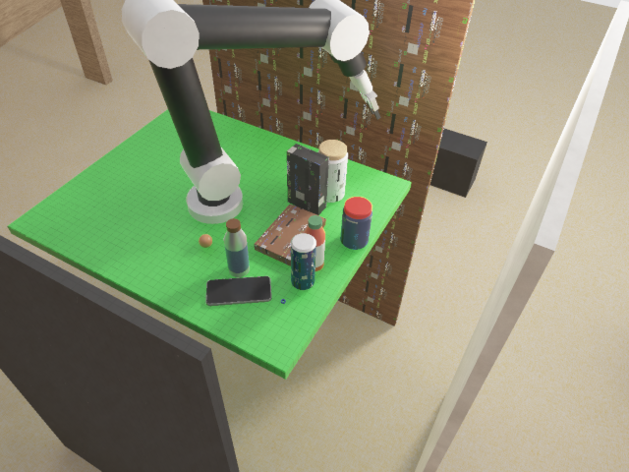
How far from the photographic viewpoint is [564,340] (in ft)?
7.104

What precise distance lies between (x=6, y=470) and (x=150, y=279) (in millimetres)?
1145

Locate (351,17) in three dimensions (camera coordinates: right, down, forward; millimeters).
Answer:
(81, -480, 1139)

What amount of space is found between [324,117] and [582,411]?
57.31 inches

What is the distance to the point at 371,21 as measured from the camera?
1366 millimetres

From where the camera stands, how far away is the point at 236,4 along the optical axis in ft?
5.068

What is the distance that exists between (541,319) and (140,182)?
5.741 ft

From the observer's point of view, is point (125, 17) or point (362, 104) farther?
point (362, 104)

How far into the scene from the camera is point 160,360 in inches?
27.54

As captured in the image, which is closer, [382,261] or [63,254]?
[63,254]

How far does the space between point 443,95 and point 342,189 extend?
0.388 m

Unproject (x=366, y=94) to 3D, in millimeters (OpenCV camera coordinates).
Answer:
(132, -361, 1326)

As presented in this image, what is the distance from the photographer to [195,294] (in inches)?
44.65

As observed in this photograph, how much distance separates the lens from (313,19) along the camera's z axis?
1119 mm

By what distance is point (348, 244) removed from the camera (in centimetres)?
122.0

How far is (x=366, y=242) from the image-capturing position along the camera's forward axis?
122.5 centimetres

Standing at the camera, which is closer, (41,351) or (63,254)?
(41,351)

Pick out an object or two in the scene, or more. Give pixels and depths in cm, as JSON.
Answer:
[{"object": "can", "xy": [303, 262], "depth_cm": 107.4}, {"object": "box", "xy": [307, 179], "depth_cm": 124.5}, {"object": "jar", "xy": [356, 222], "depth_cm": 116.2}, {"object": "phone", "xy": [238, 290], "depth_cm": 113.4}]
